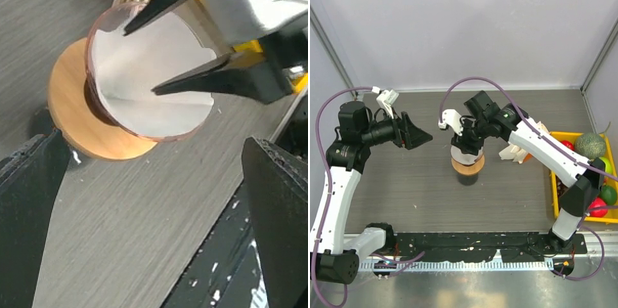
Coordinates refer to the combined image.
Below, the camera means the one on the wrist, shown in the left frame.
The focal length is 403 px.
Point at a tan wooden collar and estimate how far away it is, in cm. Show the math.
Location: (78, 120)
Opposite edges: (55, 61), (126, 158)
Apparent size = √((126 − 55)² + (158 − 61)²) = 120 px
True size ≈ 10.4 cm
Depth = focal length × true size / apparent size = 403 × 10.4 / 120 = 34.9 cm
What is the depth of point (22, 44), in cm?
49.1
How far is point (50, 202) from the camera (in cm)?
14.1
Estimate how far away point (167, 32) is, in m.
0.338
